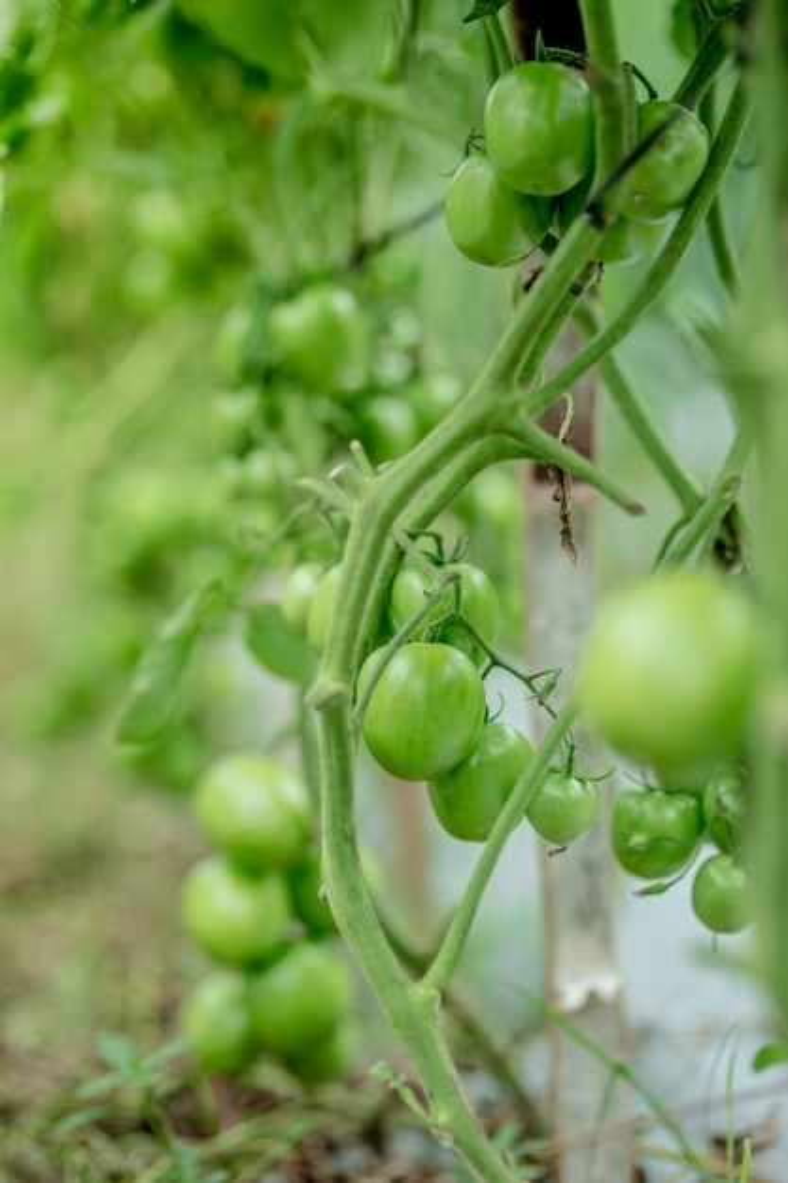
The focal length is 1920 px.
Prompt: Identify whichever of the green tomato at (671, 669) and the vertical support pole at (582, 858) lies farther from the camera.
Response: vertical support pole

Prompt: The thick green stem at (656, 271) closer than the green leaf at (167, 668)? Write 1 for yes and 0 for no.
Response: 1

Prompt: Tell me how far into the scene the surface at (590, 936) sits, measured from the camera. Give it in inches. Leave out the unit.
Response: 31.7

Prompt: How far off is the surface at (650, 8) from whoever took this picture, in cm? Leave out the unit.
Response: 94.3

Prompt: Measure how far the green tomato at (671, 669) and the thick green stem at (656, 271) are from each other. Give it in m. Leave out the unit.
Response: 0.181

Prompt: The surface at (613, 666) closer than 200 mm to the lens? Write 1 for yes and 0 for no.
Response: 0

